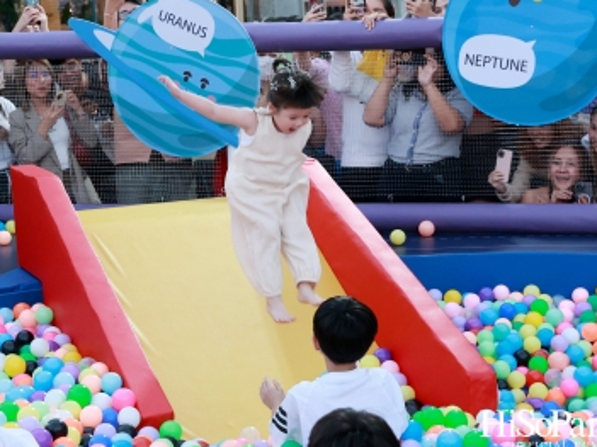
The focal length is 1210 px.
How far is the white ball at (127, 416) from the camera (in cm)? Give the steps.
Edges: (117, 416), (140, 416)
Physical size ≈ 9.1 cm
Apparent size = 140 - 117 = 23 px
Distance = focal length · physical size / apparent size = 1210 · 9.1 / 23 = 478.7 cm
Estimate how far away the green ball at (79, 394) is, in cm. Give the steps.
Edges: (68, 389), (91, 401)
Physical size ≈ 10.2 cm
Apparent size = √((91 - 68)² + (401 - 389)²) = 26 px
Distance = focal length · physical size / apparent size = 1210 · 10.2 / 26 = 474.7 cm
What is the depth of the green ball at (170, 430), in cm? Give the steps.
Edges: (158, 430), (182, 430)
Physical size ≈ 9.2 cm
Apparent size = 182 - 158 = 24 px
Distance = focal length · physical size / apparent size = 1210 · 9.2 / 24 = 463.8 cm
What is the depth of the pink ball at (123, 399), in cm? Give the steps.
Edges: (111, 399), (136, 399)
Physical size ≈ 9.8 cm
Apparent size = 136 - 111 = 25 px
Distance = focal length · physical size / apparent size = 1210 · 9.8 / 25 = 474.3 cm
